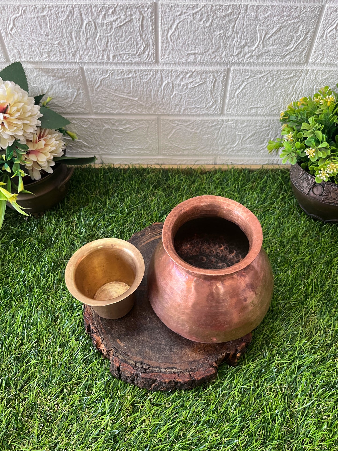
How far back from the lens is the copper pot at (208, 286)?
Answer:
447 mm
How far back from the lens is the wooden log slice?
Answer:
502 mm
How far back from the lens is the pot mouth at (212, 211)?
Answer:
498 mm
